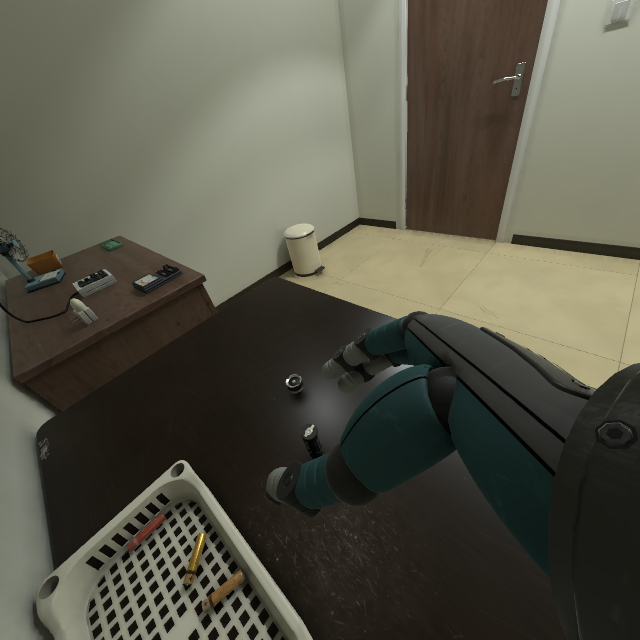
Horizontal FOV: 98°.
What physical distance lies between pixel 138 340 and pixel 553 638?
88.5 cm

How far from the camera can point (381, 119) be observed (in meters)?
2.272

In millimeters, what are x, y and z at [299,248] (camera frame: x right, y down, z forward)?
(-162, -565, 2178)

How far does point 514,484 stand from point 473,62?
2515 mm

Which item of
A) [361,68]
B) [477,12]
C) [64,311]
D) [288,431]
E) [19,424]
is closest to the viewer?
[288,431]

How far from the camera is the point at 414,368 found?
7.9cm

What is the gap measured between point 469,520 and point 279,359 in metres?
0.372

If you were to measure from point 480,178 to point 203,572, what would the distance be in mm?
2549

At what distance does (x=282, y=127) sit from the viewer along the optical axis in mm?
2018

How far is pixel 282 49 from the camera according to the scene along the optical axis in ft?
6.043

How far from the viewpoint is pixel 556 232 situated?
1.916m

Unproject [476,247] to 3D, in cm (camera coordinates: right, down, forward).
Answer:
(124.3, -57.6, 219.1)

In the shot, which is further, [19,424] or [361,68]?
[361,68]

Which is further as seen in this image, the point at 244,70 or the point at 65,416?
the point at 244,70

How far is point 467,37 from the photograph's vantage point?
1677mm

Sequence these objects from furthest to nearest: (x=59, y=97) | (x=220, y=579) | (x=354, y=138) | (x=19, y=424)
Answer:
1. (x=354, y=138)
2. (x=59, y=97)
3. (x=19, y=424)
4. (x=220, y=579)

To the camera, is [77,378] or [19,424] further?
[77,378]

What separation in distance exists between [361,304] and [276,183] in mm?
1157

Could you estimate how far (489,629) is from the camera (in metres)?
0.239

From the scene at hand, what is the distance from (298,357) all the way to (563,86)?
219.3 centimetres

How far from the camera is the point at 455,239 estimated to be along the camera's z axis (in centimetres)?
235.8

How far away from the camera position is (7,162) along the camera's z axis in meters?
1.168

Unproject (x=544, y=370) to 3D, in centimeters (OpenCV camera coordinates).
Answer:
(4.8, 1.1, 5.9)
